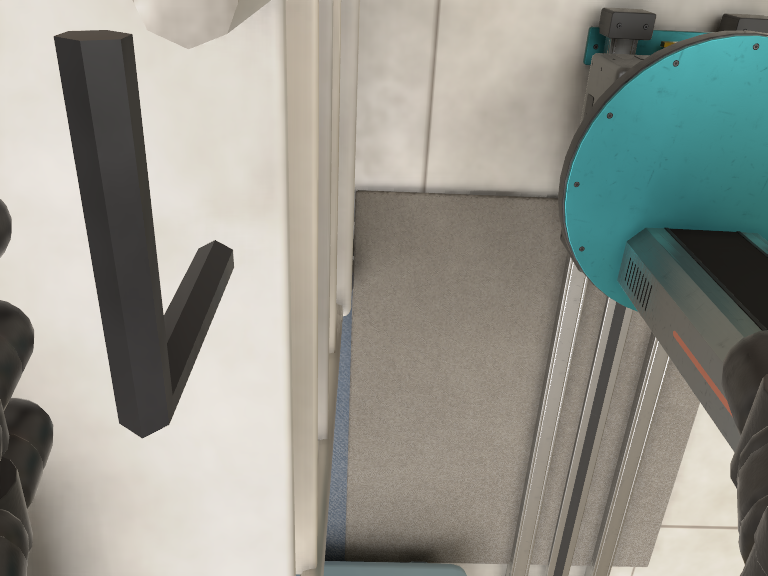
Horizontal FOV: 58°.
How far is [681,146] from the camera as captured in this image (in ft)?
3.230

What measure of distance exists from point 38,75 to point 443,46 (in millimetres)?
958

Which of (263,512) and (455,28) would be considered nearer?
(263,512)

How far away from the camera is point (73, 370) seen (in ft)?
1.150

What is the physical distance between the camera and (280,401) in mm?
361

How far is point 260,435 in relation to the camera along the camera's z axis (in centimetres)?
37.2

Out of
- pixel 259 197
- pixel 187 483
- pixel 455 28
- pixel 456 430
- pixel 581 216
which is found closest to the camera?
pixel 259 197

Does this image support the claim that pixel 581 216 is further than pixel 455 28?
No

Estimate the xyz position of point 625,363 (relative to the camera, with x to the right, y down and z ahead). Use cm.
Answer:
(49.8, 15.6, 143.5)

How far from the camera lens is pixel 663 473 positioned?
157.6 cm

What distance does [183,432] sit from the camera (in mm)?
370

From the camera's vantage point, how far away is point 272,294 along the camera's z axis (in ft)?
1.090

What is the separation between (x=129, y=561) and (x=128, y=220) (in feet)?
1.052

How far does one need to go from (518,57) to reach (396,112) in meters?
0.223

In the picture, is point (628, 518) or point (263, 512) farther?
point (628, 518)

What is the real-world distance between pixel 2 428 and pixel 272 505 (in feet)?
0.981

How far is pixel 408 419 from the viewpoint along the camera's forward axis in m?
1.494

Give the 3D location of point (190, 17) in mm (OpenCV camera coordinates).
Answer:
(-41, -58, 148)

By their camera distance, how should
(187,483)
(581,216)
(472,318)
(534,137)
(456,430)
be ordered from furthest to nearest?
1. (456,430)
2. (472,318)
3. (534,137)
4. (581,216)
5. (187,483)

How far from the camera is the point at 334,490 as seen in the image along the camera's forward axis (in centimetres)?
159.1

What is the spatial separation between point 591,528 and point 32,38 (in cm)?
165.6

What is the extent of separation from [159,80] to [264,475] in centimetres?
21.5

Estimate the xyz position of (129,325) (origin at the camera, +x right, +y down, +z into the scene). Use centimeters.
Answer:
(-6.4, 0.9, 17.6)
